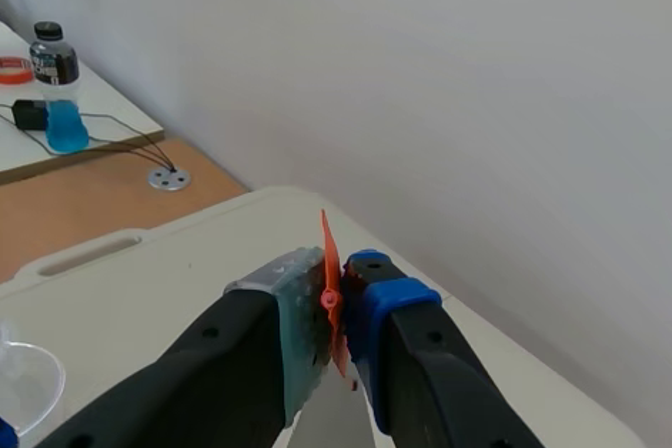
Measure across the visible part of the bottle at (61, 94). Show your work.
Physical size ≈ 22.5 cm
Edge pixels: (46, 22), (73, 152)
Size in pixels = sqrt((73 - 46)^2 + (152 - 22)^2) = 133 px
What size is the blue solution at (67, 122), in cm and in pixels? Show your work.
Physical size ≈ 9.4 cm
Edge pixels: (67, 100), (67, 153)
Size in pixels = 153 - 100 = 53 px
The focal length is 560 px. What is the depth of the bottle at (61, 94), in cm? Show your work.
Distance = focal length * physical size / size in pixels = 560 * 22.5 / 133 = 94.7 cm
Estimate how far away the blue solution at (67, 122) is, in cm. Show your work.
Distance = focal length * physical size / size in pixels = 560 * 9.4 / 53 = 99.3 cm
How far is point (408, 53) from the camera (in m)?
0.707
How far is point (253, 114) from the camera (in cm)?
95.7
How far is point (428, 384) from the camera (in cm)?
7.8
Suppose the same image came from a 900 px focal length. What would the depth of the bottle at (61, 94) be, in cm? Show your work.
Distance = focal length * physical size / size in pixels = 900 * 22.5 / 133 = 152.3 cm
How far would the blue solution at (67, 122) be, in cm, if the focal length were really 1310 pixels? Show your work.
Distance = focal length * physical size / size in pixels = 1310 * 9.4 / 53 = 232.3 cm
